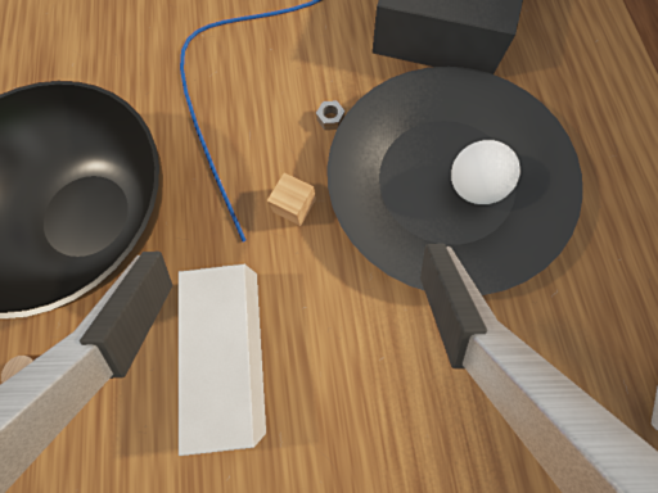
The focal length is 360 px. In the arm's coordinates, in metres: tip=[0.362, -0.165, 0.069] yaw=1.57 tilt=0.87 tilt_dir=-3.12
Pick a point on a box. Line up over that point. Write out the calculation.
Box: at (219, 361)
Going straight down, the gripper lands at: (323, 311)
Gap right in the picture ~ -0.060 m
Gap up in the picture ~ -0.030 m
Picture right, in the arm's axes = (cos(yaw), sin(yaw)) = (cos(1.57), sin(1.57)) = (0.001, 1.000)
Picture up, in the arm's axes = (-sin(yaw), cos(yaw)) = (-1.000, 0.001)
Move = gap right * picture right + gap up * picture up = -0.060 * (0.001, 1.000) + (-0.030) * (-1.000, 0.001) = (0.030, -0.060) m
New position = tip + move = (0.362, -0.165) + (0.030, -0.060) = (0.392, -0.225) m
Distance to move = sqrt(0.030**2 + (-0.060)**2) = 0.067 m
Lined up already (within 0.02 m)? 0.067 >= 0.02, so no
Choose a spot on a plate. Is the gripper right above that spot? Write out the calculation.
Plate: at (415, 189)
Going straight down, the gripper lands at: (323, 311)
Gap right in the picture ~ 0.071 m
Gap up in the picture ~ 0.087 m
Picture right, in the arm's axes = (cos(yaw), sin(yaw)) = (cos(1.57), sin(1.57)) = (0.001, 1.000)
Picture up, in the arm's axes = (-sin(yaw), cos(yaw)) = (-1.000, 0.001)
Move = gap right * picture right + gap up * picture up = 0.071 * (0.001, 1.000) + 0.087 * (-1.000, 0.001) = (-0.087, 0.071) m
New position = tip + move = (0.362, -0.165) + (-0.087, 0.071) = (0.275, -0.094) m
Distance to move = sqrt((-0.087)**2 + 0.071**2) = 0.112 m
Lined up (within 0.02 m)? 0.112 >= 0.02, so no
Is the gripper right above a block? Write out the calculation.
Block: at (292, 199)
Going straight down, the gripper lands at: (323, 311)
Gap right in the picture ~ -0.018 m
Gap up in the picture ~ 0.075 m
Picture right, in the arm's axes = (cos(yaw), sin(yaw)) = (cos(1.57), sin(1.57)) = (0.001, 1.000)
Picture up, in the arm's axes = (-sin(yaw), cos(yaw)) = (-1.000, 0.001)
Move = gap right * picture right + gap up * picture up = -0.018 * (0.001, 1.000) + 0.075 * (-1.000, 0.001) = (-0.075, -0.018) m
New position = tip + move = (0.362, -0.165) + (-0.075, -0.018) = (0.287, -0.183) m
Distance to move = sqrt((-0.075)**2 + (-0.018)**2) = 0.077 m
Lined up (within 0.02 m)? 0.077 >= 0.02, so no
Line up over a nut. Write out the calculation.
Nut: at (327, 109)
Going straight down, the gripper lands at: (323, 311)
Gap right in the picture ~ 0.007 m
Gap up in the picture ~ 0.159 m
Picture right, in the arm's axes = (cos(yaw), sin(yaw)) = (cos(1.57), sin(1.57)) = (0.001, 1.000)
Picture up, in the arm's axes = (-sin(yaw), cos(yaw)) = (-1.000, 0.001)
Move = gap right * picture right + gap up * picture up = 0.007 * (0.001, 1.000) + 0.159 * (-1.000, 0.001) = (-0.159, 0.007) m
New position = tip + move = (0.362, -0.165) + (-0.159, 0.007) = (0.203, -0.158) m
Distance to move = sqrt((-0.159)**2 + 0.007**2) = 0.159 m
Lined up already (within 0.02 m)? 0.159 >= 0.02, so no
